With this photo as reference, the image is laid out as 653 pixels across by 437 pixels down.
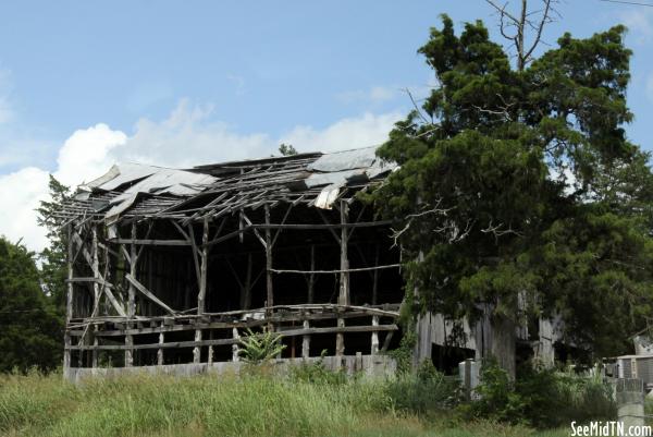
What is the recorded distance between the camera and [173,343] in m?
25.8

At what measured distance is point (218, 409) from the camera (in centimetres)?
1466

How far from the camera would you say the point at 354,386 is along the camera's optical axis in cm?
1695

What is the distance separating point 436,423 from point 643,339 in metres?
6.42

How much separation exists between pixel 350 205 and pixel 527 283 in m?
11.9

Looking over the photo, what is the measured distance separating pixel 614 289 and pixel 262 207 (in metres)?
14.2

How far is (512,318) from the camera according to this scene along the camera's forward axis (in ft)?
45.7

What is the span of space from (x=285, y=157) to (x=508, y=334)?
48.4 feet

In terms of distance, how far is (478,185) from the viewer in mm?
14516

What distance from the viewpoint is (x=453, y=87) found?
15.2m

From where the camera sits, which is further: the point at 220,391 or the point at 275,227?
the point at 275,227

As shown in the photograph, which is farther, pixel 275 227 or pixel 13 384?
pixel 275 227

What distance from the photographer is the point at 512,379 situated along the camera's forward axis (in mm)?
14734

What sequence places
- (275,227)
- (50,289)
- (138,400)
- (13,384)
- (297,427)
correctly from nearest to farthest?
(297,427) → (138,400) → (13,384) → (275,227) → (50,289)

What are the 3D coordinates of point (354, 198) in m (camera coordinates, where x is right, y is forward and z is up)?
(0.77, 22.83, 0.55)

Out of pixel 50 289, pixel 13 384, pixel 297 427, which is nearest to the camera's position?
pixel 297 427

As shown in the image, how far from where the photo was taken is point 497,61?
14.9 meters

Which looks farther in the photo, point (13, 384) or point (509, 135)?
point (13, 384)

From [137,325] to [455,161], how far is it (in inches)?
627

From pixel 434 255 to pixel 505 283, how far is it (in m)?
1.73

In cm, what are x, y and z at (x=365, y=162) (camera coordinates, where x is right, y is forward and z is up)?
(119, 2522, 171)

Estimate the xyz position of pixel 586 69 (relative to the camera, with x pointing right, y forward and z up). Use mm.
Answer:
(4678, 14773, 2687)

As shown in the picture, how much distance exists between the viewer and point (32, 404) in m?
17.7
